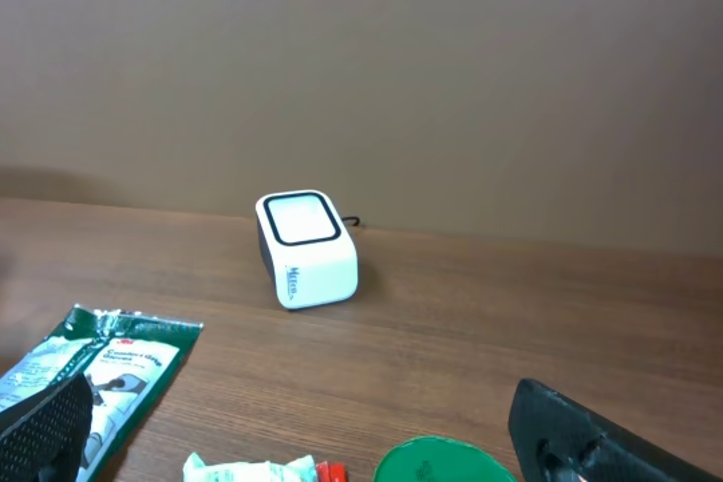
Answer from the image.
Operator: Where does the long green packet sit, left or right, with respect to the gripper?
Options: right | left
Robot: left
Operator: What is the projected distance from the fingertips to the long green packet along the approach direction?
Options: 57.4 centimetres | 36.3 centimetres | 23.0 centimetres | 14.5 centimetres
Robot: 23.0 centimetres
